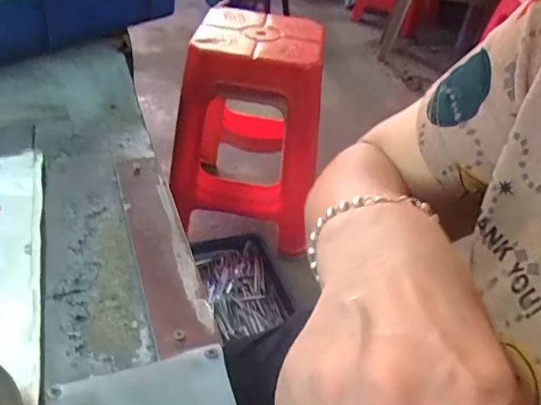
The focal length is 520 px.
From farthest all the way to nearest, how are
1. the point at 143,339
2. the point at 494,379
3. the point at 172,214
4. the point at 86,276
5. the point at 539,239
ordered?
1. the point at 172,214
2. the point at 86,276
3. the point at 143,339
4. the point at 539,239
5. the point at 494,379

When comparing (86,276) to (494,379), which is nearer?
(494,379)

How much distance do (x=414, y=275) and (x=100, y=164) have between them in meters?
0.325

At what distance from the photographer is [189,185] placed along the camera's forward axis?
124.9cm

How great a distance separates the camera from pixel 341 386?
0.522 ft

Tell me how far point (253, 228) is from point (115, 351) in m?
1.016

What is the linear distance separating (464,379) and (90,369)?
0.700ft

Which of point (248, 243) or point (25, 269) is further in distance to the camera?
point (248, 243)

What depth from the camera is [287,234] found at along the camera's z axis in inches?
51.66

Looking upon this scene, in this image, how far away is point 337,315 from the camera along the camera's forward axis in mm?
184

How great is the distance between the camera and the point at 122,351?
11.72 inches

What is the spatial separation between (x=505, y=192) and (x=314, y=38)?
1017mm

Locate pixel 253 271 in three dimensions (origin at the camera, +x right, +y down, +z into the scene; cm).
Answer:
(-4.1, 16.3, 121.9)

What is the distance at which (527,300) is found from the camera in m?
0.265

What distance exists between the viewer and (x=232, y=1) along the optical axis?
1.984m

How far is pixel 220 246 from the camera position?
125.4cm

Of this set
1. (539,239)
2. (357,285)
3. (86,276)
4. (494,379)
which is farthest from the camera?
(86,276)

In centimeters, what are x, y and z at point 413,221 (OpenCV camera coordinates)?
(6.1, 0.8, 22.2)

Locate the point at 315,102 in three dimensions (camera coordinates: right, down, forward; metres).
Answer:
(0.100, -0.224, 1.160)

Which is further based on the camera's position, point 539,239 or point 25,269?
point 25,269

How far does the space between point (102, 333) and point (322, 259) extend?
0.511 ft

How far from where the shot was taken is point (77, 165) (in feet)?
1.444

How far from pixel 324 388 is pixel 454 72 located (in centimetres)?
23.1
